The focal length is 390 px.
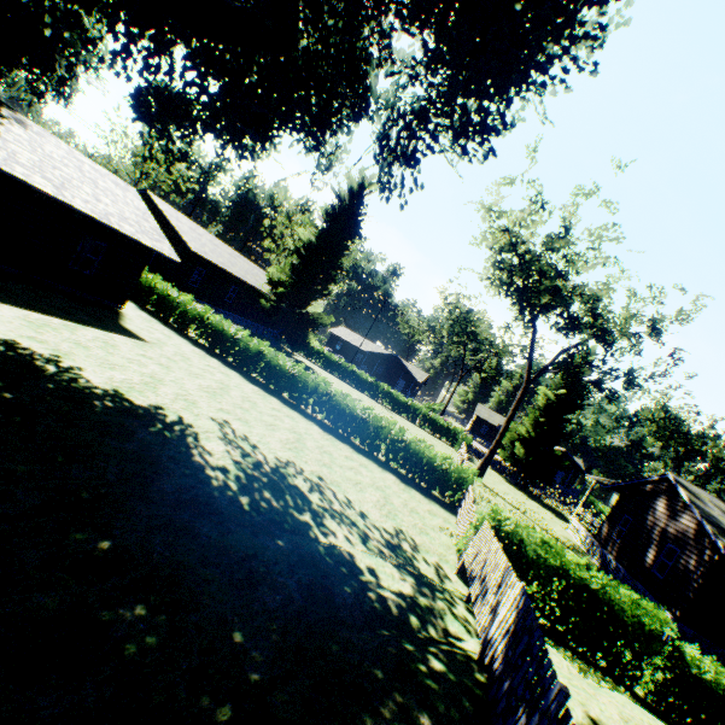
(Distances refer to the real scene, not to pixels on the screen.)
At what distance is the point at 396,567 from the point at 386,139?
12851 millimetres

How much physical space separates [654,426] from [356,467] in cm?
5706

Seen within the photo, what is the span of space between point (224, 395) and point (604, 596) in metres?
13.8

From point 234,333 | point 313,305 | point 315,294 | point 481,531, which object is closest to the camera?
point 481,531

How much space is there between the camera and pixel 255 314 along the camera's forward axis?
41310 millimetres

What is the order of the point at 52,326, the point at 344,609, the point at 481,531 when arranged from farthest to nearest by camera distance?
the point at 52,326
the point at 481,531
the point at 344,609

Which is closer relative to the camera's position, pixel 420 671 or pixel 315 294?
pixel 420 671

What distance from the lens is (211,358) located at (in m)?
20.1

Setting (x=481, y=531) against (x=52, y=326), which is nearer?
(x=481, y=531)

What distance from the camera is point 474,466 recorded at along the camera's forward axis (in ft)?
121

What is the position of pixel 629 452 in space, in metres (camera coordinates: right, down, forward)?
(54.24, 18.50, 78.88)

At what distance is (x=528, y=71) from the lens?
29.5 feet

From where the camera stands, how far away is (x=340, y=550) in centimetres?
813

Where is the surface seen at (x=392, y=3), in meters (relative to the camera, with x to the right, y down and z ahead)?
(0.84, -10.14, 11.03)

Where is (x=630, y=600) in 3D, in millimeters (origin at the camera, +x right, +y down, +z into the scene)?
(7412, 6594, 10682)

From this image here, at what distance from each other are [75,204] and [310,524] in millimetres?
15283

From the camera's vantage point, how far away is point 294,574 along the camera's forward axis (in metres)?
6.41

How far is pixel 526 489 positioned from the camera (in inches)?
1550

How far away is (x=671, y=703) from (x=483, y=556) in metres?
5.93

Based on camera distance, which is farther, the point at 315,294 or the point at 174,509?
the point at 315,294

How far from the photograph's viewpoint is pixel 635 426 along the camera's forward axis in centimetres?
7406

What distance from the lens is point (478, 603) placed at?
25.0 feet

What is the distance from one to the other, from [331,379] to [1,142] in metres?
30.0
